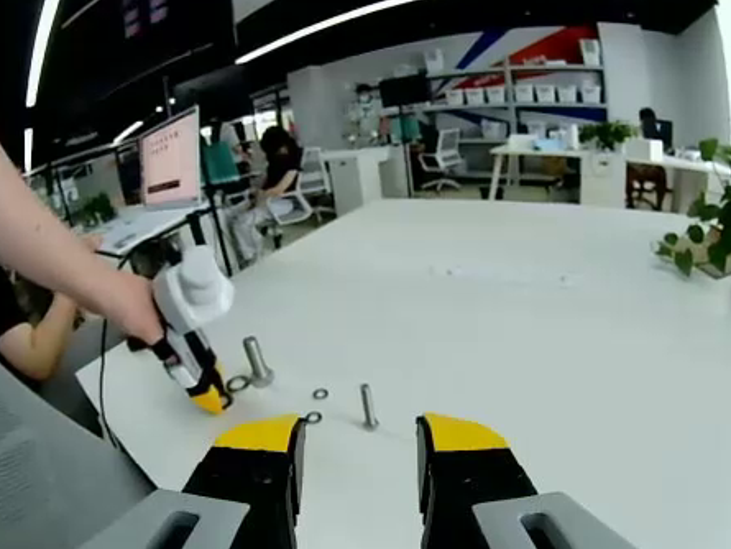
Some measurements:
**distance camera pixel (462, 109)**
That's 4.80 m.

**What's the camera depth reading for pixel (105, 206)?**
About 2.44 m.

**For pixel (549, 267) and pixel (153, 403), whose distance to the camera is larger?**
Pixel (549, 267), it's more distant.

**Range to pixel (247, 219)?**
Depth: 2.51 m.

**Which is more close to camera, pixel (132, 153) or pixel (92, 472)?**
Pixel (92, 472) sits closer.

